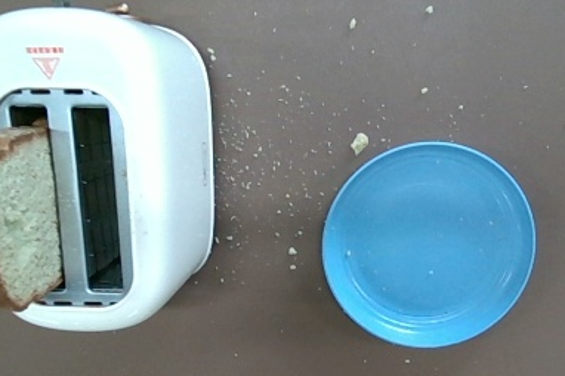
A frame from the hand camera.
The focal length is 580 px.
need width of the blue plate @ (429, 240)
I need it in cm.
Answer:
19.7
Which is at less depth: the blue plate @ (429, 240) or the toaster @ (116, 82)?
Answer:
toaster
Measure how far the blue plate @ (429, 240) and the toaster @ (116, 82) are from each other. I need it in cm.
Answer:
31.1
